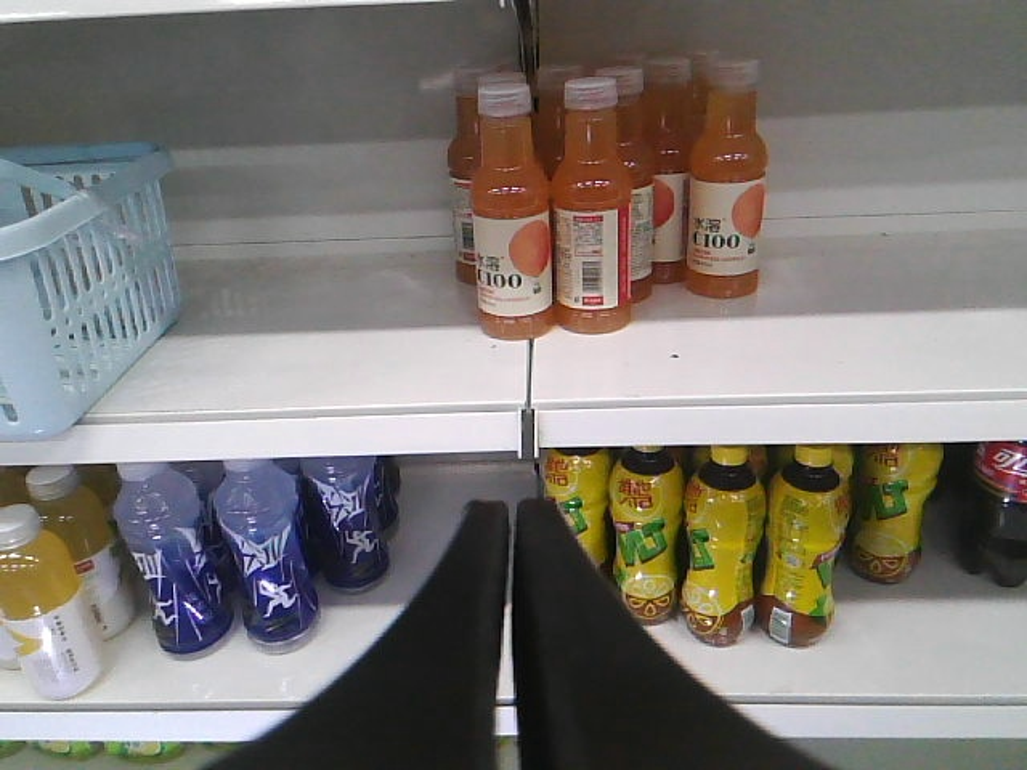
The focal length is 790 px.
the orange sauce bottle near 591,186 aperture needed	5.8 cm
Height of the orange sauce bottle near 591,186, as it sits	18.9 cm
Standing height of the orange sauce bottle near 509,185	18.9 cm
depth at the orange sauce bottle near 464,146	70.9 cm
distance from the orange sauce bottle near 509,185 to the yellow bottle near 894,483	45.0 cm
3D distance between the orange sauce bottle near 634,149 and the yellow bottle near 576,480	29.6 cm
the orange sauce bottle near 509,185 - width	5.7 cm
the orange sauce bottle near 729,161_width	5.9 cm
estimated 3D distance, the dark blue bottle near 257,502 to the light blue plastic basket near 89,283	23.0 cm
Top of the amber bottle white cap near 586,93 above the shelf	19.4 cm
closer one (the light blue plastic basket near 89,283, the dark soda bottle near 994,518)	the light blue plastic basket
